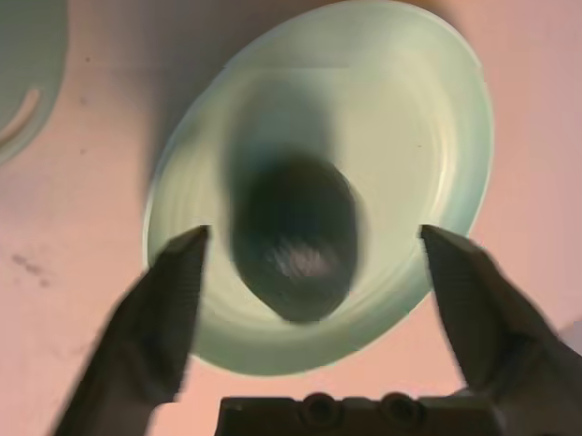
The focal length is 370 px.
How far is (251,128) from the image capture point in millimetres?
160

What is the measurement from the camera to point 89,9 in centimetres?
12.4

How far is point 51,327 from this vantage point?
0.176m

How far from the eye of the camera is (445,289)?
0.362ft

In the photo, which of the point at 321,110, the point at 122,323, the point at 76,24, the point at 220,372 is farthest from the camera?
the point at 220,372

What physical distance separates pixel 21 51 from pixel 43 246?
79 millimetres

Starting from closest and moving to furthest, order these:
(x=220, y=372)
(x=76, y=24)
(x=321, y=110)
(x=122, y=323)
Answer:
(x=122, y=323) → (x=76, y=24) → (x=321, y=110) → (x=220, y=372)

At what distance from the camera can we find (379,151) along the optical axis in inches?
7.86

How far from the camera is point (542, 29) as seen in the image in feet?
0.684

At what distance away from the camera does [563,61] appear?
22.8 centimetres

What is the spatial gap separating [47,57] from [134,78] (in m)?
0.029

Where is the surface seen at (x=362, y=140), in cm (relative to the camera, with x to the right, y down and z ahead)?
(3.7, -4.0, 19.1)

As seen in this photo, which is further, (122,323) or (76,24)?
(76,24)

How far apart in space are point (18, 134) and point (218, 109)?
7.4 cm

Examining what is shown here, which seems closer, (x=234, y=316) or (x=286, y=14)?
(x=286, y=14)

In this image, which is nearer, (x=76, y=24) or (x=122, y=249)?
(x=76, y=24)

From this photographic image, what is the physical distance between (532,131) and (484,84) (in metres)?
0.087

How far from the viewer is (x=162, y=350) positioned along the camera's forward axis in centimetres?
8.2

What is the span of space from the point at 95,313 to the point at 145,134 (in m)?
0.096

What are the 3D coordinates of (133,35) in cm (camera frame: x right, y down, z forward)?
(-5.8, -6.7, 13.3)

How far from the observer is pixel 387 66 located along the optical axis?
170mm

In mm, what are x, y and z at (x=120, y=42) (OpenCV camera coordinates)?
(-63, -65, 132)
